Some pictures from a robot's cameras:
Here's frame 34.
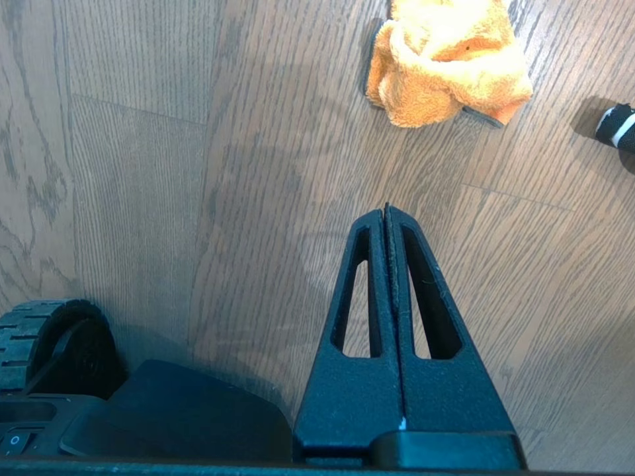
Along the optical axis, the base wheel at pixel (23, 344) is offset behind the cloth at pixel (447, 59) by 9 cm.
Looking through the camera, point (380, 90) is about 34 cm away.
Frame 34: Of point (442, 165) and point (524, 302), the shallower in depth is point (442, 165).
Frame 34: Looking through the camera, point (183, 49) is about 38 cm away.
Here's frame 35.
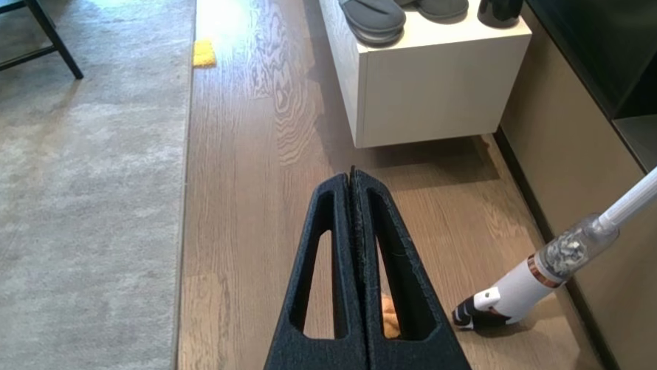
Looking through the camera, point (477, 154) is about 138 cm away.
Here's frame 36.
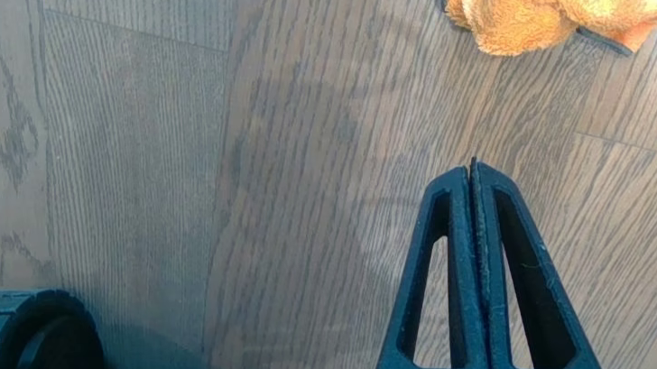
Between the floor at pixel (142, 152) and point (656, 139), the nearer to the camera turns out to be point (656, 139).
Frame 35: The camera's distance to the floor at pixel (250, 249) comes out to 118 cm.
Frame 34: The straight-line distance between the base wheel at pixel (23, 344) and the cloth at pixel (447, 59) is 44 cm.
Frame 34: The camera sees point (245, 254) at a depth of 47 cm.
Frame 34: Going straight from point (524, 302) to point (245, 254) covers 32 cm.
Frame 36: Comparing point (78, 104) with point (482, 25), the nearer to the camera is point (482, 25).
